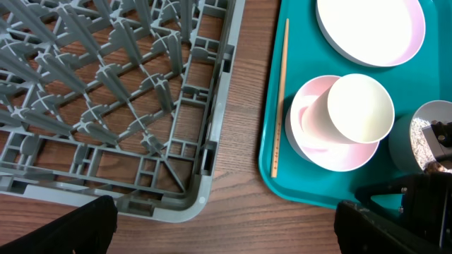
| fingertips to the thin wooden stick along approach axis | 20.9 cm. |
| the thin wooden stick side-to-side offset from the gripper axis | Right 7.0 cm. |
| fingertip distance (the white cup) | 19.4 cm. |
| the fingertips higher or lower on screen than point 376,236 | Higher. |
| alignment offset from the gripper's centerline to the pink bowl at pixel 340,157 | Right 14.1 cm, down 8.6 cm. |
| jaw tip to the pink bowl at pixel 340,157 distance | 23.5 cm. |
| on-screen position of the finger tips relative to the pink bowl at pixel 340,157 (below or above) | Below. |
